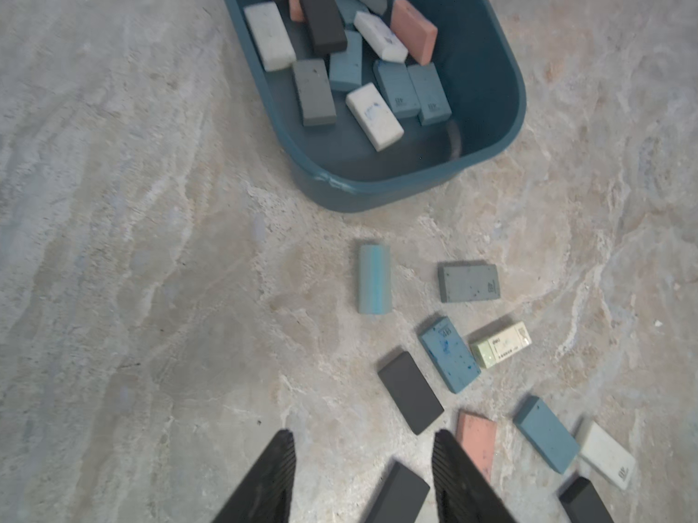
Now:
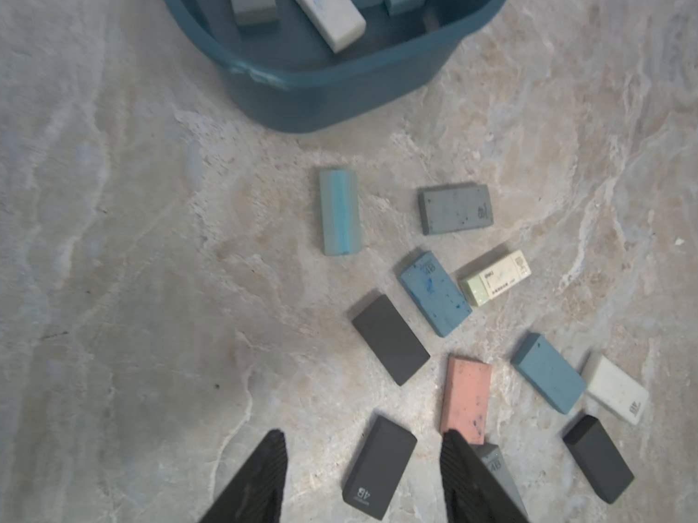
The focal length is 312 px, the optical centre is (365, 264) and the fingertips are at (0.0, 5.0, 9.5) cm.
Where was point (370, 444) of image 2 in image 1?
[387, 488]
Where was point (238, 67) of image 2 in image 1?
[321, 176]
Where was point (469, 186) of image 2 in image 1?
[481, 264]
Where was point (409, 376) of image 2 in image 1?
[425, 427]
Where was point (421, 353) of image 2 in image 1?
[436, 406]
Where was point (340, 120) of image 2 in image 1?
[379, 205]
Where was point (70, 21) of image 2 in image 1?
[176, 114]
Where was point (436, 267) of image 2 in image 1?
[451, 331]
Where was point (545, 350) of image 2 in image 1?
[543, 412]
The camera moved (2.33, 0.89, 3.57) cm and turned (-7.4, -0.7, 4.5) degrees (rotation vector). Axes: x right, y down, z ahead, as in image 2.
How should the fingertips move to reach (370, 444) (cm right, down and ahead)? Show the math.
In image 1: (387, 488)
Lens distortion: small
Without the rotation = (387, 488) rotated by (7.4, 0.7, -4.5) degrees = (404, 430)
Shift in x = 404 - 370 = 34 px
Pixels from centre = 404 - 365 = 39 px
Depth = (focal length · move right - pixels from centre · move ahead) / shift = (312 · 2.33 - 39 · 3.57) / 34 = (726.96 - 139.23) / 34 = 587.73 / 34 = 17.3 cm
Right of the camera ≈ 0.3 cm
Down from the camera ≈ 9.4 cm
From the fingertips = (right, down, depth) - fingertips = (0.3, 9.4, 17.3) - (0.0, 5.0, 9.5) = (0.3, 4.4, 7.8) cm
Would closing now pinch that exact spot? no
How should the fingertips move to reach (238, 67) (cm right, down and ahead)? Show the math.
In image 1: (321, 176)
Lens distortion: small
Without the rotation = (321, 176) rotated by (7.4, 0.7, -4.5) degrees = (314, 135)
Shift in x = 314 - 238 = 76 px
Pixels from centre = 314 - 365 = -51 px
Depth = (focal length · move right - pixels from centre · move ahead) / shift = (312 · 2.33 - (-51) · 3.57) / 76 = (726.96 - (-182.07)) / 76 = 909.03 / 76 = 12.0 cm
Right of the camera ≈ -4.9 cm
Down from the camera ≈ -7.1 cm
From the fingertips = (right, down, depth) - fingertips = (-4.9, -7.1, 12.0) - (0.0, 5.0, 9.5) = (-4.9, -12.1, 2.5) cm
Would closing now pinch that exact spot? no
